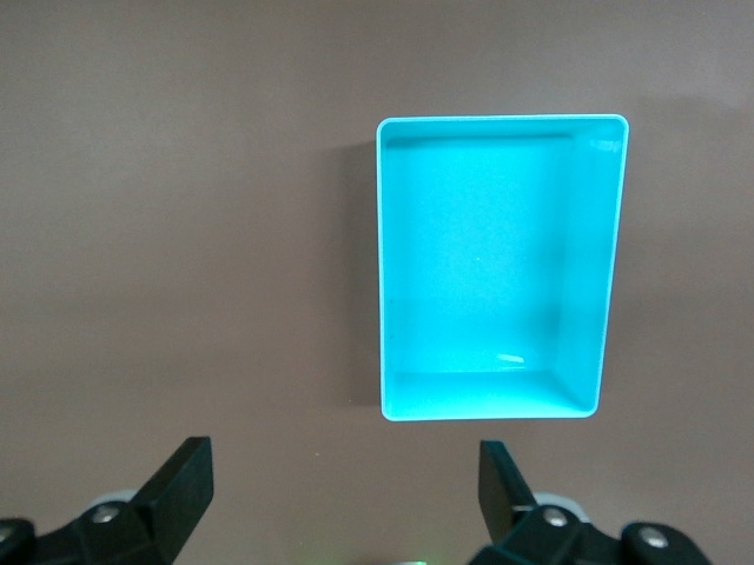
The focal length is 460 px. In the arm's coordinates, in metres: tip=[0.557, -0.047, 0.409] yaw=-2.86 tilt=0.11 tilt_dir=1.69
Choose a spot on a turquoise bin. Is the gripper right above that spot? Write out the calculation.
Turquoise bin: at (395, 265)
Spot straight below the gripper: (373, 260)
Error right in the image ≈ 0.027 m
Error up in the image ≈ -0.007 m
Image right, in the arm's axes = (cos(yaw), sin(yaw)) = (cos(-2.86), sin(-2.86)) = (-0.961, -0.278)
Image up, in the arm's axes = (-sin(yaw), cos(yaw)) = (0.278, -0.961)
Move = error right × image right + error up × image up = 0.027 × (-0.961, -0.278) + (-0.007) × (0.278, -0.961) = (-0.028, -0.001) m
New position = tip + move = (0.557, -0.047) + (-0.028, -0.001) = (0.529, -0.048) m
Distance to move = √((-0.028)² + (-0.001)²) = 0.028 m
Lined up (within 0.02 m)? 0.028 ≥ 0.02, so no
